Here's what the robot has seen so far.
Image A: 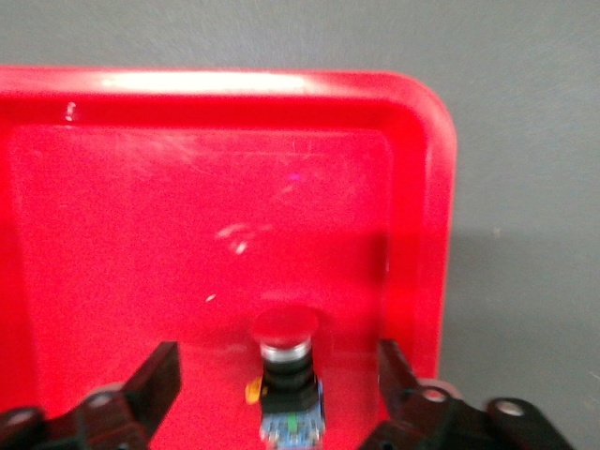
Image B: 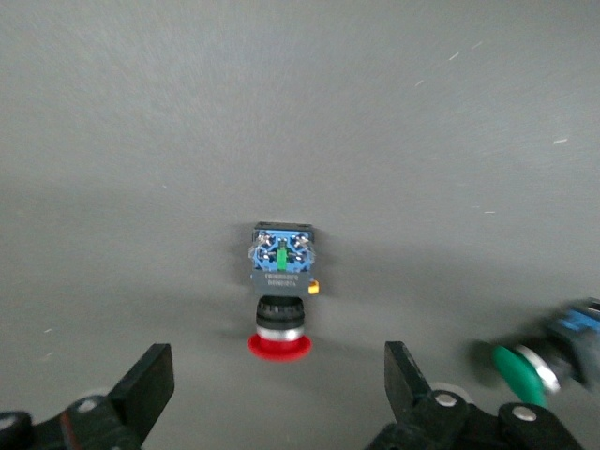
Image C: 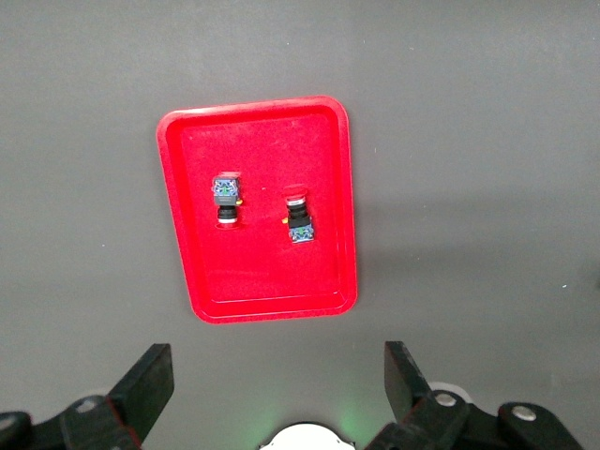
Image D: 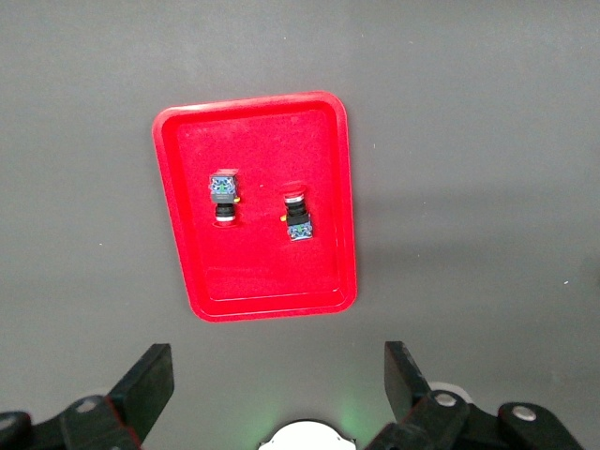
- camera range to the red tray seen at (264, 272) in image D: 23.2 in
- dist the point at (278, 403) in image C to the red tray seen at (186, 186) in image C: 16.8 in
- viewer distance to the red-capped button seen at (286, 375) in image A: 7.8 in
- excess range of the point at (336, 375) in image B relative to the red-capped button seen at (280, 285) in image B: 1.7 in
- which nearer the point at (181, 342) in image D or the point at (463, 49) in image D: the point at (463, 49) in image D
